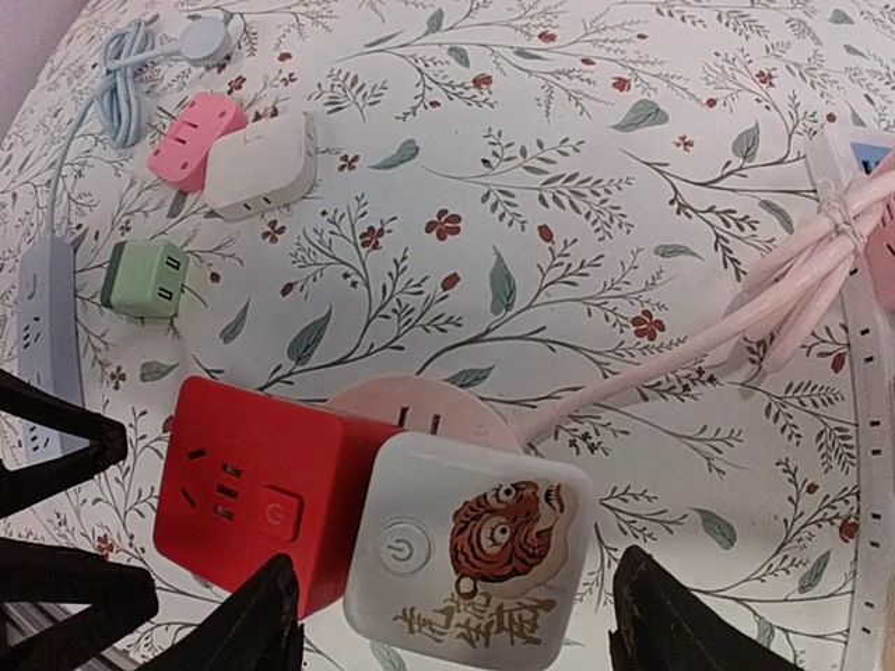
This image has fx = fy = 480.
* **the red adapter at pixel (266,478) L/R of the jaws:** left
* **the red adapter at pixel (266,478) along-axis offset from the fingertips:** 1 inch
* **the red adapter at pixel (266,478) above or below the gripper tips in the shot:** above
